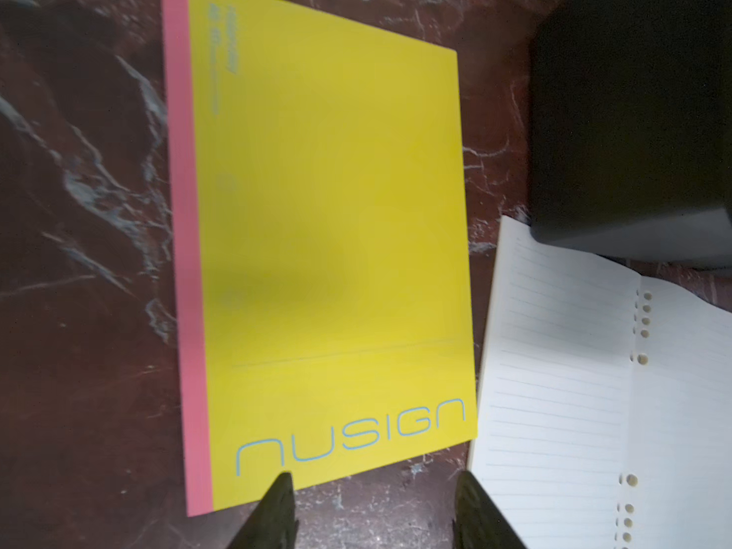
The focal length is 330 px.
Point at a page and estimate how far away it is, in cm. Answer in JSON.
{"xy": [545, 463], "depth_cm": 22.0}
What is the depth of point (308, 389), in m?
0.16
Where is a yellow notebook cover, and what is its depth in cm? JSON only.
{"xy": [320, 221], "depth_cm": 16.5}
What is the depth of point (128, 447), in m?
0.13
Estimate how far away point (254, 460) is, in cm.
14.9
